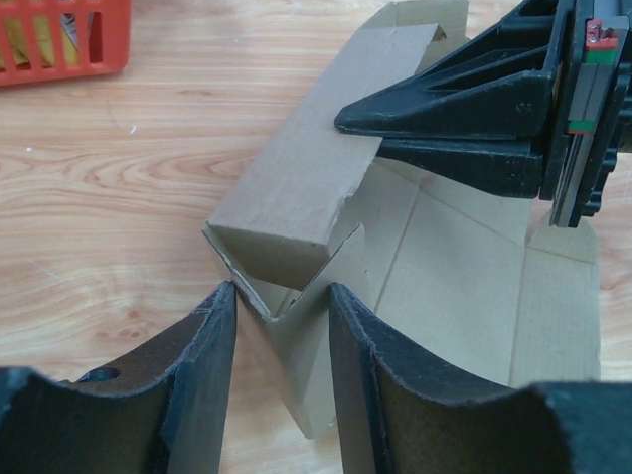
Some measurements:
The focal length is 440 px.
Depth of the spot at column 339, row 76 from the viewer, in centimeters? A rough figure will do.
Around 22 cm.
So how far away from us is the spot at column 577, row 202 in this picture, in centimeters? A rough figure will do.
17 cm, roughly.
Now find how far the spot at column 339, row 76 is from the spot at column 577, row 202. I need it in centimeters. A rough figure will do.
~12 cm
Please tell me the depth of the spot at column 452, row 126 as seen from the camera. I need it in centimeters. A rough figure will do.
I'd say 17 cm.
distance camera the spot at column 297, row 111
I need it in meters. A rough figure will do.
I'd say 0.20 m.
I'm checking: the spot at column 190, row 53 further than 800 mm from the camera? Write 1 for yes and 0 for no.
0
